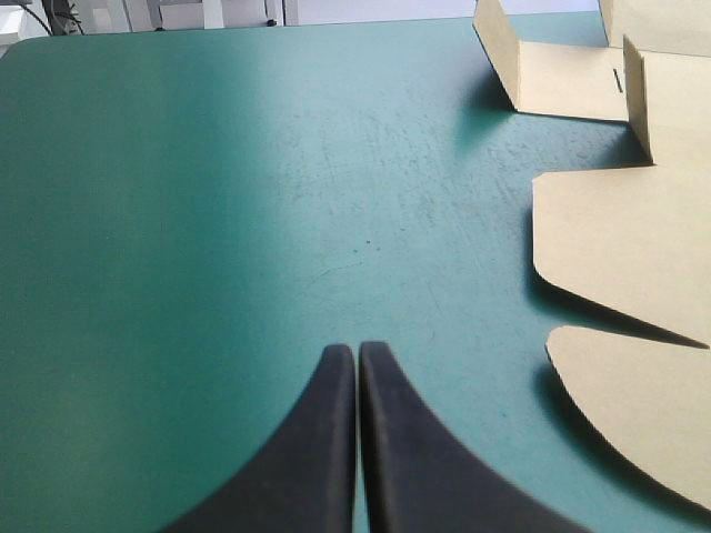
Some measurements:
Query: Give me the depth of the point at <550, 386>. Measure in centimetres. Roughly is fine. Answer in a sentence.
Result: The camera is separated from the point at <550, 386> by 32 centimetres.
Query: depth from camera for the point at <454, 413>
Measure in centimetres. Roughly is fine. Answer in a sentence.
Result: The point at <454, 413> lies at roughly 30 centimetres from the camera.
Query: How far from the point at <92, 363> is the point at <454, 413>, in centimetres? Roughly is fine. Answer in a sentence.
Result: The segment joining the point at <454, 413> and the point at <92, 363> has a length of 21 centimetres.
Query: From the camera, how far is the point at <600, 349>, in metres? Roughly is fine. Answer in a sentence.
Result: Seen from the camera, the point at <600, 349> lies at a depth of 0.33 metres.
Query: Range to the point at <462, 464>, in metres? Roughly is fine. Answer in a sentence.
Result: Along the camera's viewing axis, the point at <462, 464> is 0.07 metres out.
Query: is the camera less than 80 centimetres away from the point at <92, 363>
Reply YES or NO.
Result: YES
